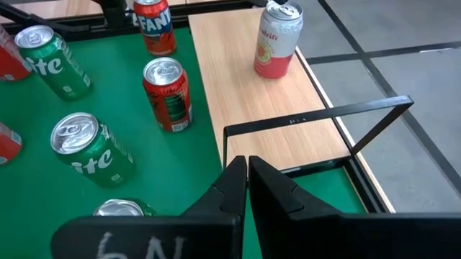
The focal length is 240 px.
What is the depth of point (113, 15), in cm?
52.0
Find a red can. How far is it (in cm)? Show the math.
Pixel: (155, 17)
Edge pixels: (141, 29), (172, 23)
Span in the image = sqrt((172 - 141)^2 + (29 - 23)^2) = 32 px
Physical span ≈ 6.0 cm
Distance = focal length * physical span / span in the image = 240 * 6.0 / 32 = 45.0 cm
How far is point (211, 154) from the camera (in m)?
0.396
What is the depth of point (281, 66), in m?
0.398
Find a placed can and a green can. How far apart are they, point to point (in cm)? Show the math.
Placed can: at (88, 150), depth ≈ 26.7 cm
Green can: at (44, 47), depth ≈ 35.3 cm
Difference across the image ≈ 19.1 cm
Depth difference = 35.3 - 26.7 = 8.6 cm
Distance = sqrt(difference across the image^2 + depth difference^2) = sqrt(19.1^2 + 8.6^2) = 20.9 cm
